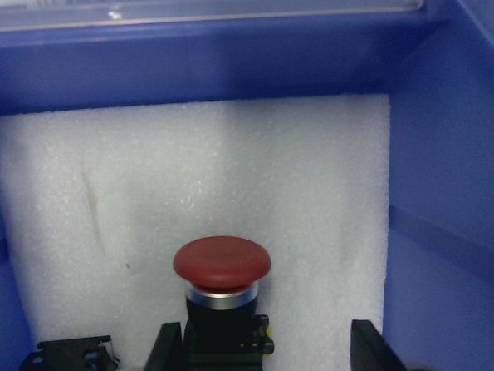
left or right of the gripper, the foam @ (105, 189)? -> left
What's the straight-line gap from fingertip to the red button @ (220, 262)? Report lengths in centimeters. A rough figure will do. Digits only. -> 4
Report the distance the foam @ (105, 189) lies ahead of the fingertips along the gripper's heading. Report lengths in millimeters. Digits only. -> 13
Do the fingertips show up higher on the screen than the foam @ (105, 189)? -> no
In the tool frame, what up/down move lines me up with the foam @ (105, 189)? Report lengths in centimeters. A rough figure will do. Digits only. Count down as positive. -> -6
